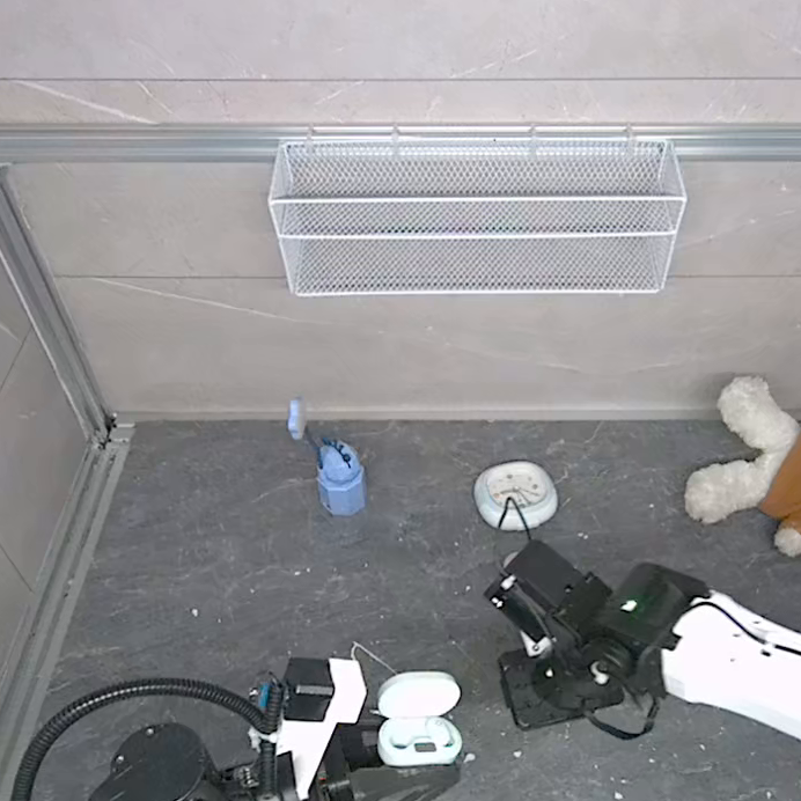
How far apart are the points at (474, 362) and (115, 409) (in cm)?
54.2
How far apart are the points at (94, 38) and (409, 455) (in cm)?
60.8
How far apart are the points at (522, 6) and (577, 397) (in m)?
0.542
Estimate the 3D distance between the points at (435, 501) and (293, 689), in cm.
63.8
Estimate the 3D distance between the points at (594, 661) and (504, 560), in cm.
47.5
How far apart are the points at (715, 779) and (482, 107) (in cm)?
76.6
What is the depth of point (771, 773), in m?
0.897
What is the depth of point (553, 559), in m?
0.641
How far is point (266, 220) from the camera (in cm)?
87.6
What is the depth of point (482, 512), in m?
1.103
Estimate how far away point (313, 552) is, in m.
1.082
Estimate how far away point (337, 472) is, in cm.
106.3
